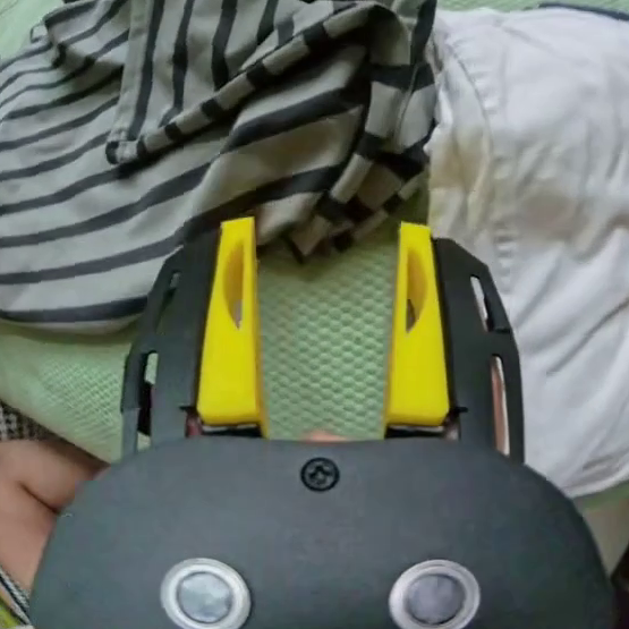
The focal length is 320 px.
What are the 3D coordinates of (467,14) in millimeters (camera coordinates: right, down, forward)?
(88, -165, 111)

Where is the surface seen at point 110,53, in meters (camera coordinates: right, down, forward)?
(-0.187, -0.210, 0.179)

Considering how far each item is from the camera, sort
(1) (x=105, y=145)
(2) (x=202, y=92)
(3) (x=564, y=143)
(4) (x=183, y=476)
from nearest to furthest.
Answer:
1. (4) (x=183, y=476)
2. (3) (x=564, y=143)
3. (2) (x=202, y=92)
4. (1) (x=105, y=145)

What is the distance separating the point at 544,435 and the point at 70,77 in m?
0.454

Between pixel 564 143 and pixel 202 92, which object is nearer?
pixel 564 143

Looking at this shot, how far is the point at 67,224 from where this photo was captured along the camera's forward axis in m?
0.222

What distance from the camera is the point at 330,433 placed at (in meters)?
0.175

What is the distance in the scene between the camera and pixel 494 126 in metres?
0.107

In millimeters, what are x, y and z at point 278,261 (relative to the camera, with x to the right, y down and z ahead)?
(-20, -29, 173)

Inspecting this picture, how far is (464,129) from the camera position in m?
0.112

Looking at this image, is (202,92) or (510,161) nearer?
(510,161)

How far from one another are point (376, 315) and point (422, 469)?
104mm

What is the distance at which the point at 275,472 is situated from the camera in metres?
0.053

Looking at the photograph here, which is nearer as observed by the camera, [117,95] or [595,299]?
[595,299]

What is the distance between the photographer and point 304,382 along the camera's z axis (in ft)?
0.573

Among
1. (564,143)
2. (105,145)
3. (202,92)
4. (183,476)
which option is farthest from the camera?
(105,145)

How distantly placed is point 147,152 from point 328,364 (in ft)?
0.609

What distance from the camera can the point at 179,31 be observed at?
151 millimetres

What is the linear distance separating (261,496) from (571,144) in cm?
16.8

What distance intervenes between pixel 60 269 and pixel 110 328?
83 millimetres

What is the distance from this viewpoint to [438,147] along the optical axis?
11.9 cm

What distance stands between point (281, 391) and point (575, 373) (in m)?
0.155

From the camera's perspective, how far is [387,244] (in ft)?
0.493
